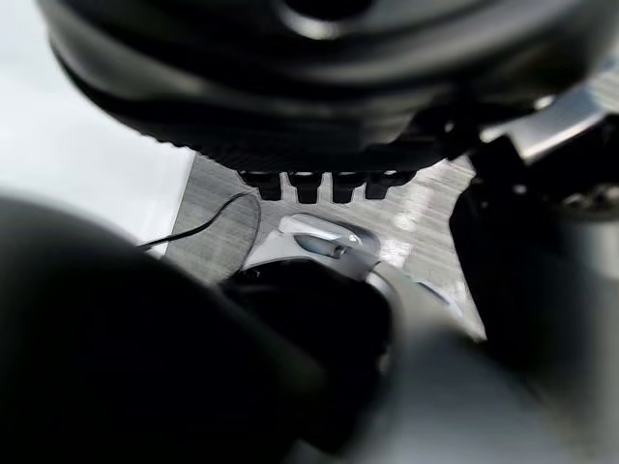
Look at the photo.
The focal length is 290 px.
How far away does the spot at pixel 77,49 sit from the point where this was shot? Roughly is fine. Roughly 40mm from the viewpoint.
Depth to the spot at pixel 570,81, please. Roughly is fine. About 38mm.
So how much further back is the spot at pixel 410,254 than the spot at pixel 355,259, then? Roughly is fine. Estimated 470mm.
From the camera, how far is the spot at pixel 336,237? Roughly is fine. Close to 613mm.
